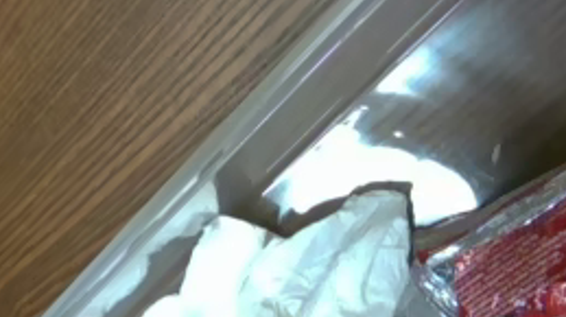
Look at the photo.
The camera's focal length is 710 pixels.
Q1. How far away does point (x=335, y=182) sit from the point where this was shot in centimeters?
A1. 27.8 centimetres

Q2. For this image, determine the depth of point (x=558, y=108). [centimeters]
A2. 25.9 centimetres

Q3. please estimate depth for point (x=311, y=274)
[centimeters]
A3. 26.1 centimetres

Q4. Which is the more distant of point (x=75, y=68) and point (x=490, y=252)?
A4. Point (x=75, y=68)

Q5. Where along the depth axis is point (x=477, y=110), counting from the camera in centimeters?
A5. 26.5 centimetres

Q6. How far does point (x=564, y=108) lie from the point of view of this shot in centimeters?
A6. 25.9 centimetres

